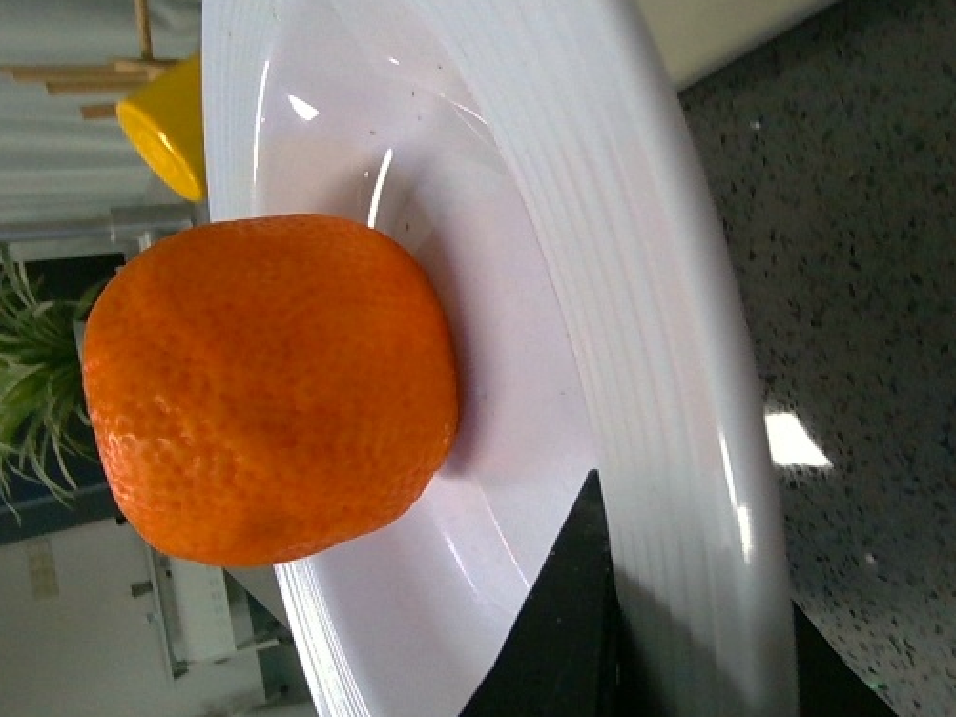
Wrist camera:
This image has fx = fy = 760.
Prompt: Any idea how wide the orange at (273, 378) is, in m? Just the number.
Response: 0.06

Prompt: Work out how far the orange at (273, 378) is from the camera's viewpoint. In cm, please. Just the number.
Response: 12

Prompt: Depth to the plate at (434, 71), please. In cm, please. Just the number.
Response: 13

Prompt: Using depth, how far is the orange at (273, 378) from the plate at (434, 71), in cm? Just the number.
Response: 6

